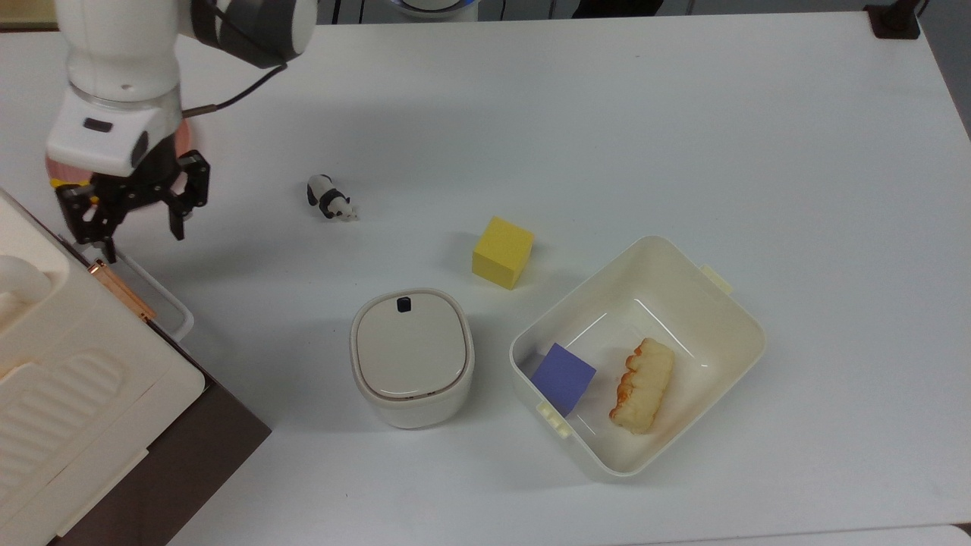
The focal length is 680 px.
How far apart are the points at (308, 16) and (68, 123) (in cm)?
21.4
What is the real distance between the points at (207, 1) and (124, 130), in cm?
12.7
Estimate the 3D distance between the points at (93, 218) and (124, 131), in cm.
16.8
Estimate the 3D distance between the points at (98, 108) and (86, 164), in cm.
4.9
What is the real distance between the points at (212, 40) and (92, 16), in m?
0.113
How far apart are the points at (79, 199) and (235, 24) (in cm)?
22.9
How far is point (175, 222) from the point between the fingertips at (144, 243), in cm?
4.0
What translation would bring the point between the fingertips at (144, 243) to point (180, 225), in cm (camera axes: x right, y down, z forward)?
3.8, -2.0, 0.2
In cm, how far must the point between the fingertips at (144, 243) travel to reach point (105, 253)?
4.5
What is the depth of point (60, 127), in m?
0.542
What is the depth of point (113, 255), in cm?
70.5
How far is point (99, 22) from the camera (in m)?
0.499
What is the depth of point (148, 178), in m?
0.630
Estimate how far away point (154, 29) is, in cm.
52.2
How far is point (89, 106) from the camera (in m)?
0.553
